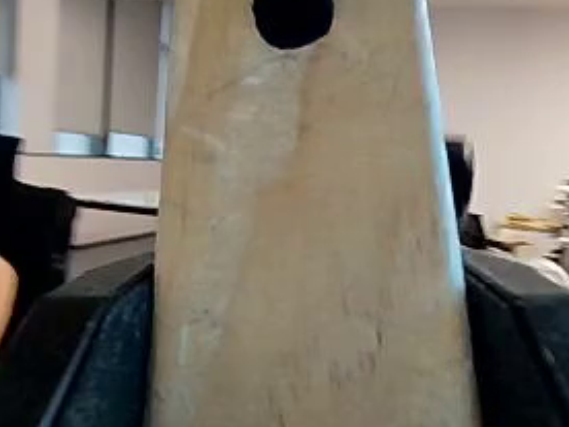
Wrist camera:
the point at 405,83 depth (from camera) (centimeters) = 8.0
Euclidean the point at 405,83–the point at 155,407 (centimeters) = 5.0
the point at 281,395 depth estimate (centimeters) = 7.0
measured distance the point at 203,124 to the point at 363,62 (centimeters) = 2.3
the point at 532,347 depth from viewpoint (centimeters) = 6.1
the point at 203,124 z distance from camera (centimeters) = 8.2
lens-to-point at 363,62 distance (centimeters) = 8.2
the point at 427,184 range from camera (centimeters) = 7.7
